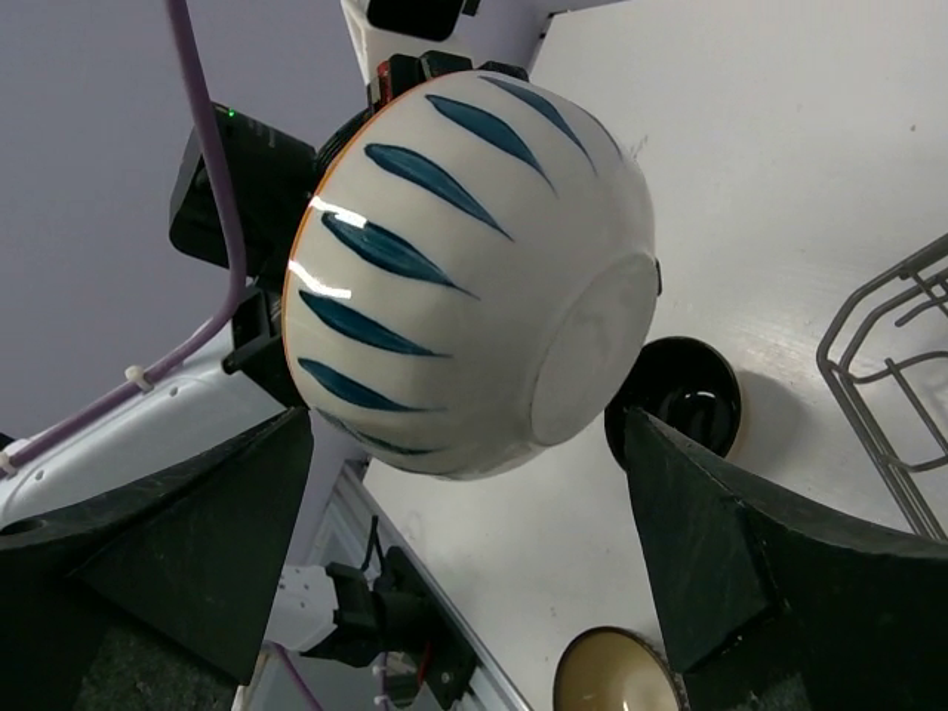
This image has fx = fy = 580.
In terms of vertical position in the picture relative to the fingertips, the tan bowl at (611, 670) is further down.
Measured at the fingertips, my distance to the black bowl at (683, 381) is 35.3 cm.
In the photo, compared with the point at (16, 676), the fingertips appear higher.
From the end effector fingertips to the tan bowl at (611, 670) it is 38.3 cm.
